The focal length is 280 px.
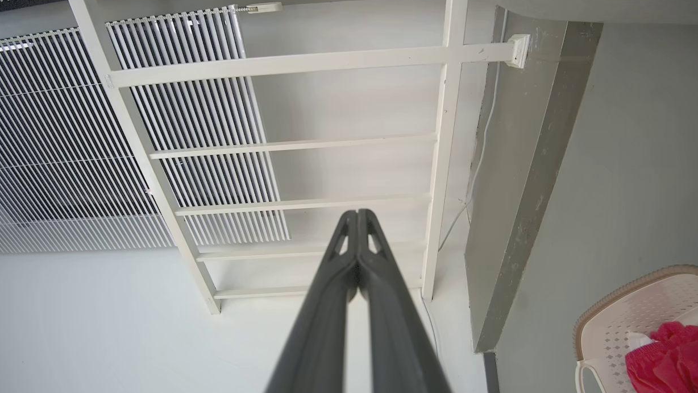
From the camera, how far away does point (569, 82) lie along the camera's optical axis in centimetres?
55.0

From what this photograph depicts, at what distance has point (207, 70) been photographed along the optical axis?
0.665 metres

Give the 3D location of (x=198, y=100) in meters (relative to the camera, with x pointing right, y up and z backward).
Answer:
(-0.403, 0.257, -0.738)

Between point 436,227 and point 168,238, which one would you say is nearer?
point 436,227

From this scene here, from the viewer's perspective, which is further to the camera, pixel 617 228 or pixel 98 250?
pixel 98 250

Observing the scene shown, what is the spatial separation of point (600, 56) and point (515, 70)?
0.191 metres

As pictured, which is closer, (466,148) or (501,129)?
(501,129)

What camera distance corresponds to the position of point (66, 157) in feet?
3.214

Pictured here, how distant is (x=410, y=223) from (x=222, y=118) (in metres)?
0.803

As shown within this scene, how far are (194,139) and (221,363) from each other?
0.847 meters

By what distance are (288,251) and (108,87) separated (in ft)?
2.260

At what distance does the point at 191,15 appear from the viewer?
69.8 cm

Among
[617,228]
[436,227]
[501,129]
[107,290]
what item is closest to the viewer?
[617,228]

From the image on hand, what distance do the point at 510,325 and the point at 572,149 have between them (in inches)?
24.39

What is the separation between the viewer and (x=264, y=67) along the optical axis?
66.4 centimetres

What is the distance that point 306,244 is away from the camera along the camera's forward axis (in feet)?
3.766

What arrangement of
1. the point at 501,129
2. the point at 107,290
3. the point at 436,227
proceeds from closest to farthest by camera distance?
the point at 501,129 → the point at 436,227 → the point at 107,290

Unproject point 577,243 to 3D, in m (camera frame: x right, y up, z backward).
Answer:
(0.508, -0.104, -0.610)

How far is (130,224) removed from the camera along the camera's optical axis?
3.770ft

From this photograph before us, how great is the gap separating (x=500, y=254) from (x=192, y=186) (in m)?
0.951

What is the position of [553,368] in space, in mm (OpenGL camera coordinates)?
(534, -451, -708)

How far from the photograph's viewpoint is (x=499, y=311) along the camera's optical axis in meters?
0.916

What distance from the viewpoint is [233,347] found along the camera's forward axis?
1.070 meters
